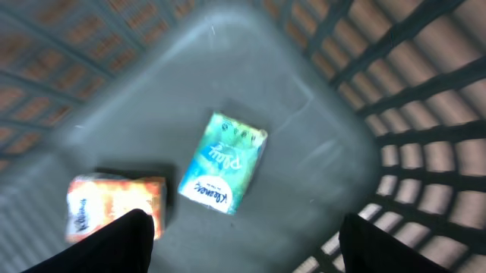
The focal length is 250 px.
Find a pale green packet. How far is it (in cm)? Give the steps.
Location: (215, 182)
Opposite edges: (205, 204), (241, 122)
Apparent size = sqrt((241 - 205)^2 + (204 - 122)^2) = 90 px
True size ≈ 7.5 cm
Distance from the camera = focal length * true size / apparent size = 250 * 7.5 / 90 = 20.8 cm
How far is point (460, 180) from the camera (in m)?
0.146
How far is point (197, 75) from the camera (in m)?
0.236
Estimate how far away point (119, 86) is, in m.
0.233
